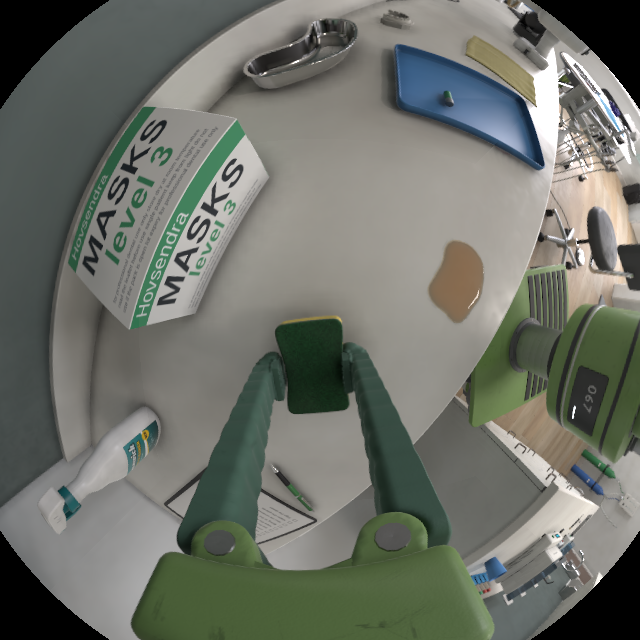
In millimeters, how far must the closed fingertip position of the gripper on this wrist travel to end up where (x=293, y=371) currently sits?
21

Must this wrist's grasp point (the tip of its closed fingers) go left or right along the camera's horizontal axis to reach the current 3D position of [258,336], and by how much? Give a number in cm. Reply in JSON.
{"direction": "left", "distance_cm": 6.7}

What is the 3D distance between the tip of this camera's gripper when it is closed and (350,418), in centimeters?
11.1

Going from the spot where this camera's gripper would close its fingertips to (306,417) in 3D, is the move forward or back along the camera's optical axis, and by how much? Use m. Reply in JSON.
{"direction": "forward", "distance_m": 0.058}

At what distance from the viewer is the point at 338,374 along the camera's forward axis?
215mm

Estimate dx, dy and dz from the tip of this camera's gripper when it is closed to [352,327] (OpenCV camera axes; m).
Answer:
(0.046, -0.040, 0.039)

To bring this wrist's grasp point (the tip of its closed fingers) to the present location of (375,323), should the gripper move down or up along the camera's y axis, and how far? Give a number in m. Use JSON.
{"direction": "up", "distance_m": 0.044}

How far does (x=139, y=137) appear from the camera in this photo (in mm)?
126

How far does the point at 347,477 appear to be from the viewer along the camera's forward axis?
30.2 cm

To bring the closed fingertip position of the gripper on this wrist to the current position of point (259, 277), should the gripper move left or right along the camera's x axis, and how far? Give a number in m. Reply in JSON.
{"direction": "left", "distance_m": 0.064}

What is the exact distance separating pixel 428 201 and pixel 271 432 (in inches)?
14.64

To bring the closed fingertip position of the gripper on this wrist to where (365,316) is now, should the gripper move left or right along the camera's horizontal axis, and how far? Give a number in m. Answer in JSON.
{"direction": "right", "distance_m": 0.061}

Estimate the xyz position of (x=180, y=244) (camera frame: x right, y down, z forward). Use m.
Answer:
(-0.123, -0.067, 0.171)

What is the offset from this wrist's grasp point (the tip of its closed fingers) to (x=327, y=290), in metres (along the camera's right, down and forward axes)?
(0.016, -0.082, 0.034)

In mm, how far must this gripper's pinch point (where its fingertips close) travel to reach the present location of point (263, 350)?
78

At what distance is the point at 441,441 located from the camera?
82.3cm

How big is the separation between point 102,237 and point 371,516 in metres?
1.177

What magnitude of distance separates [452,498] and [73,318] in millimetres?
1138

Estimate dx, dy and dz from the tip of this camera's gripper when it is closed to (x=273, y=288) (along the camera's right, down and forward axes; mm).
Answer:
(-47, -85, 36)

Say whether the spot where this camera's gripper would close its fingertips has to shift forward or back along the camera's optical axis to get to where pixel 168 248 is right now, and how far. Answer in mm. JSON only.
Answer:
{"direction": "back", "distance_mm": 71}
